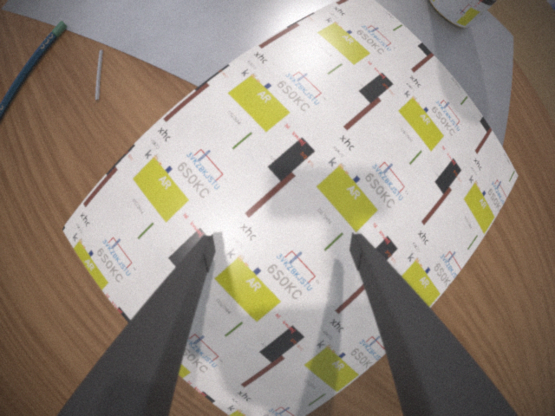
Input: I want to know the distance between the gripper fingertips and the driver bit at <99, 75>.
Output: The gap is 175 millimetres.
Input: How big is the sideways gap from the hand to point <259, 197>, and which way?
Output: Approximately 12 millimetres left.
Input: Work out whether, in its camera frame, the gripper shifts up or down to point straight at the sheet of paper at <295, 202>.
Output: Go up.
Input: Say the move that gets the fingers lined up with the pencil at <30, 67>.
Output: 228 millimetres left and 129 millimetres up, then it's aligned.
